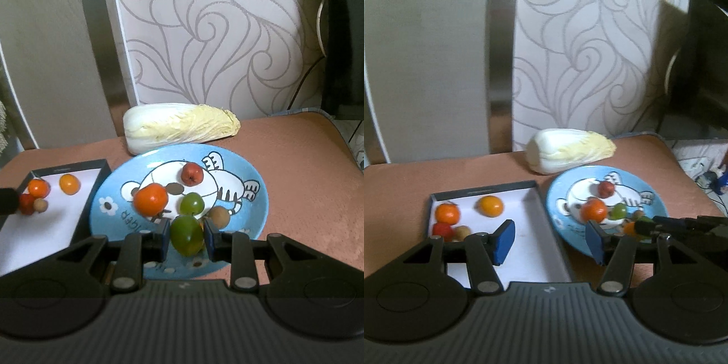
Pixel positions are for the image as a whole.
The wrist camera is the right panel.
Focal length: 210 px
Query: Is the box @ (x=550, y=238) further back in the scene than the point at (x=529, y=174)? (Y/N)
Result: N
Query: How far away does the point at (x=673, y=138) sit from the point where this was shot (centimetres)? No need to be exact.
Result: 61 cm
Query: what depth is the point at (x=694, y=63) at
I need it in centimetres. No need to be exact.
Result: 42 cm
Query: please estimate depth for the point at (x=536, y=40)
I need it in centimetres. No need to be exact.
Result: 39 cm
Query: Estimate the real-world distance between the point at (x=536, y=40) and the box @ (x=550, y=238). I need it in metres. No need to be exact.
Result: 0.41 m
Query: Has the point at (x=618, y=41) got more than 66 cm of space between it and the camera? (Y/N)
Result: N
